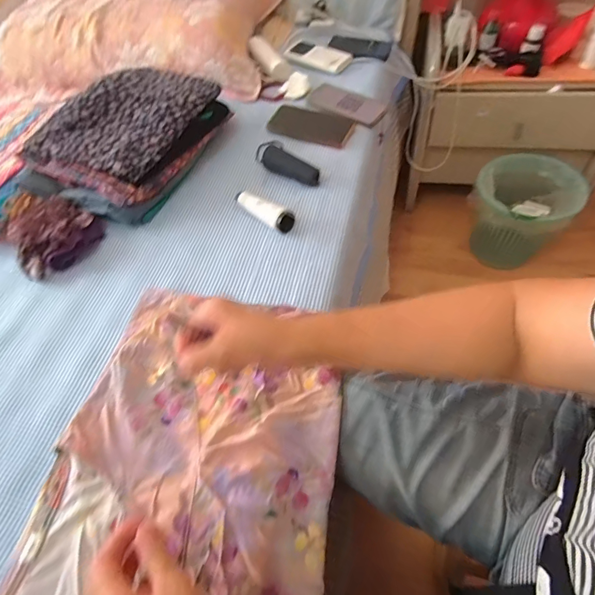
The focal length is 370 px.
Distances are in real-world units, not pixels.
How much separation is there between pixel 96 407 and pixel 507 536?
0.479 m

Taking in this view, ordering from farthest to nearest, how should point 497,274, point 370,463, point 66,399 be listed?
point 497,274 → point 66,399 → point 370,463

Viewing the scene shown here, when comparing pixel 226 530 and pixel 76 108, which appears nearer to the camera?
pixel 226 530

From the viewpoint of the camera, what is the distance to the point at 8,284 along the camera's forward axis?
1.801 feet

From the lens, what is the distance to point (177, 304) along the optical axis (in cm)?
51.4

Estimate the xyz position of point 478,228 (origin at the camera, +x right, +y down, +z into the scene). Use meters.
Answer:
(0.518, -0.199, 1.058)

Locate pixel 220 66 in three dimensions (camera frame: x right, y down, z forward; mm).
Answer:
(-160, -480, 770)

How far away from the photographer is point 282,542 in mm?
361

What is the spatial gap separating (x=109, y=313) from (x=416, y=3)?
1.036 metres

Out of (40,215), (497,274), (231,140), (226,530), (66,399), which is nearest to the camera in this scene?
(226,530)

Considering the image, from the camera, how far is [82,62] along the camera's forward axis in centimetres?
82.3

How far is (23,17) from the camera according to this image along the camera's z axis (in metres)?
0.840

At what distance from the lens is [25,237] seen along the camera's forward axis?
1.860 feet

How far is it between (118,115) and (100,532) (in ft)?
2.002

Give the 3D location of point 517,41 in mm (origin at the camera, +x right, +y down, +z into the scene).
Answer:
(596, -693, 1000)

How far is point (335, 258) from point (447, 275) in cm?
66.8

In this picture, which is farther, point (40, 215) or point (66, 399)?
point (40, 215)

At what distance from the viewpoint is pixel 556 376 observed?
0.321 metres

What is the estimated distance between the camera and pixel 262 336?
32.6 centimetres

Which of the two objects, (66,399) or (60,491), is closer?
(60,491)

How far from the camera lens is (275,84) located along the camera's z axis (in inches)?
31.32

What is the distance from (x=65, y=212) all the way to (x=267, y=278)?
1.199ft

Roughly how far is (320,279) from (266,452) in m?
0.251
